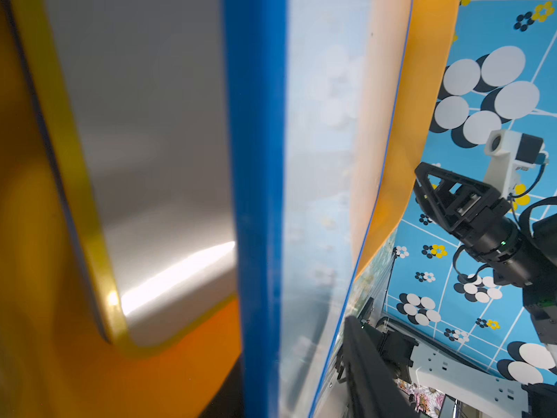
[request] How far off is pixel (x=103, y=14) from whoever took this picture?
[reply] 3.3in
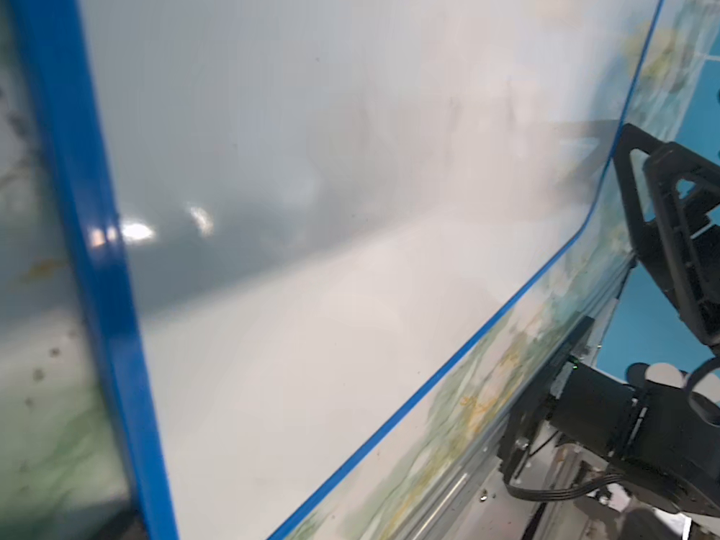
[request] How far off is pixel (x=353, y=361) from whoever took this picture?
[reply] 5.8in
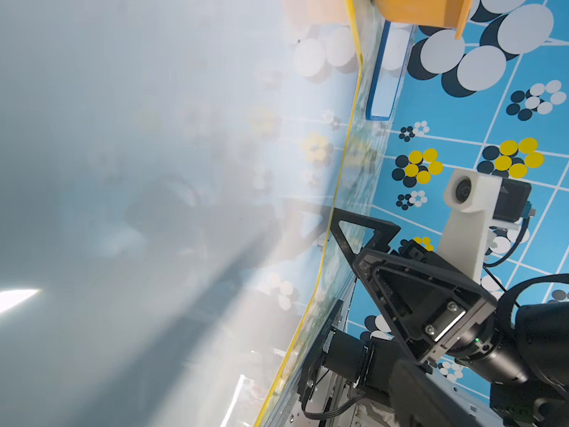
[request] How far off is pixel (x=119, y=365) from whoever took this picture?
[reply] 3.5in
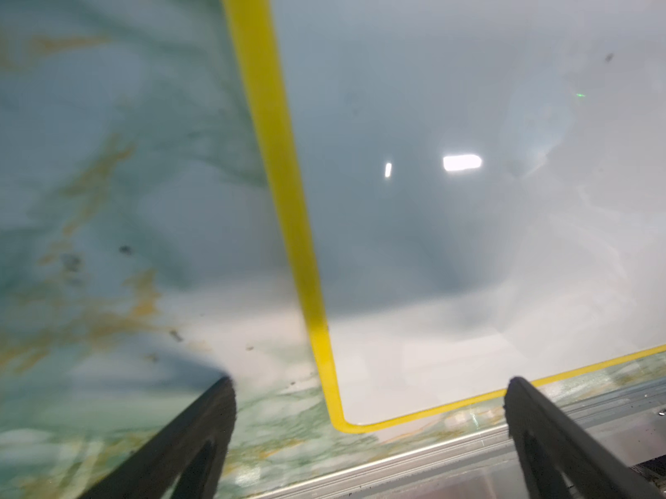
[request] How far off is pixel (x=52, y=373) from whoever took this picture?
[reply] 3.4in
